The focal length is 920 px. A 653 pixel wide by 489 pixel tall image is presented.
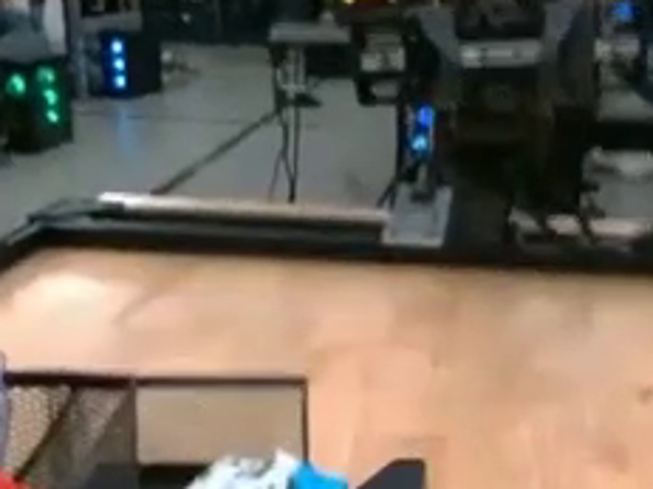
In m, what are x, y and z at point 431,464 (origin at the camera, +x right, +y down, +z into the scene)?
(0.053, 0.110, 0.448)

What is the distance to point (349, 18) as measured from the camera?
0.581 meters

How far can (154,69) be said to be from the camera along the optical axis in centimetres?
593.9

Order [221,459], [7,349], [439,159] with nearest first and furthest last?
[221,459], [7,349], [439,159]

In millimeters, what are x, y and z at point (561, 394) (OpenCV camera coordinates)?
(139, 88, 522)

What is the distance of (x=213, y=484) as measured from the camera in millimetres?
409

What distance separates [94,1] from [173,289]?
212.17 inches

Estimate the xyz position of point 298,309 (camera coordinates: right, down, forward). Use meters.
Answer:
(-0.017, 0.047, 0.656)

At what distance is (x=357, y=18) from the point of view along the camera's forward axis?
574mm

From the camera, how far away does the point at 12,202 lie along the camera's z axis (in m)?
4.257

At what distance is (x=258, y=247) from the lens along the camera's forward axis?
776 millimetres

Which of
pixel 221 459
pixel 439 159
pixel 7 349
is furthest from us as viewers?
pixel 439 159

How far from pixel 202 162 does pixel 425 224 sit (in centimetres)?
428.5

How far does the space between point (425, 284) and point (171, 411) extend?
0.299 meters

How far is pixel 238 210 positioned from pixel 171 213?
6.1 centimetres

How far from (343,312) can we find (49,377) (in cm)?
35.3

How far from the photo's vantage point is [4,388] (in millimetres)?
307

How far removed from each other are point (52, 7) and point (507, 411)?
5.626 metres

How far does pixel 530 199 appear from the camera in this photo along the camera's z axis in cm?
79.6

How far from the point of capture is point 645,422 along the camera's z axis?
48.4 centimetres

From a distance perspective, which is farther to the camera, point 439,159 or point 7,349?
point 439,159
